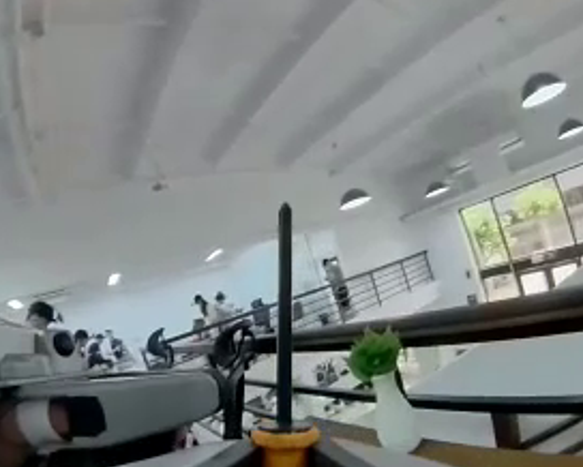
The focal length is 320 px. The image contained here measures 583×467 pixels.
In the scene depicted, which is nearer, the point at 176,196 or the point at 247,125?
the point at 247,125

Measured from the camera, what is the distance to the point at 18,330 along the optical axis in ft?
0.547

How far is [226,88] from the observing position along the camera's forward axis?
12.807 feet

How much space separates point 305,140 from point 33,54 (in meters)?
4.006

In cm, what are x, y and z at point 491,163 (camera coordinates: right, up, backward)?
(388.1, 145.3, -580.6)

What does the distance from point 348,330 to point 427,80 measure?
182.29 inches

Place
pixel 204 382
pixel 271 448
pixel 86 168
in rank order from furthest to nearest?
1. pixel 86 168
2. pixel 204 382
3. pixel 271 448

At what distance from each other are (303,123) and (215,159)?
153.3 centimetres

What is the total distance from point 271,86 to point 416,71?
6.621ft

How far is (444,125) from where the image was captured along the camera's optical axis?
18.152ft

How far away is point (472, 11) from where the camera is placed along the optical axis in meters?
3.257

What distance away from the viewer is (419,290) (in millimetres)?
6253

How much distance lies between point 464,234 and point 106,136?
21.027 ft

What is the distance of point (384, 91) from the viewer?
453.6 centimetres

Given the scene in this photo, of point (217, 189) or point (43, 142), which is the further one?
point (217, 189)

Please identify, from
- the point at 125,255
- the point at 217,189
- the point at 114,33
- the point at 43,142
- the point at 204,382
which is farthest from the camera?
the point at 217,189

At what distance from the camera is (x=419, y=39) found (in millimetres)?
3680

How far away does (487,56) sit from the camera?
3.979 meters

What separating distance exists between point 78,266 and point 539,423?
5647mm

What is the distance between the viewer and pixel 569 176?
5212 mm

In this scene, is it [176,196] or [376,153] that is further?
[376,153]

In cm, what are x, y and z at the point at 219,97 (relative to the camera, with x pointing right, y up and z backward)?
(-89.7, 174.1, -401.4)

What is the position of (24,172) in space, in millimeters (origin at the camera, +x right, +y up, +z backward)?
(-3341, 880, -3449)
